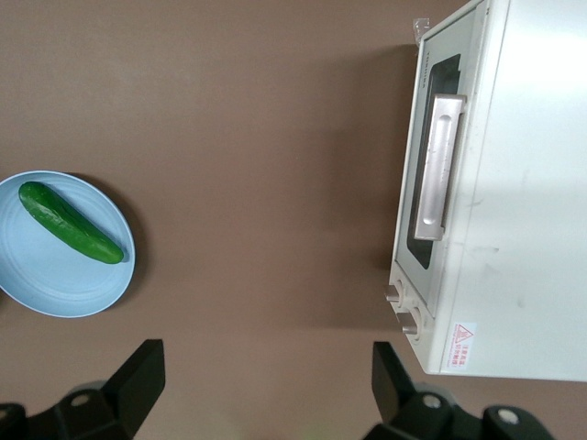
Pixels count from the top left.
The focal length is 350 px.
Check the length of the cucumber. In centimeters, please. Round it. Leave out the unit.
16
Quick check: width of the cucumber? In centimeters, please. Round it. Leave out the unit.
4
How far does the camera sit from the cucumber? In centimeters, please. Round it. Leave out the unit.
50
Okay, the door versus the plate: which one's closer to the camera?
door
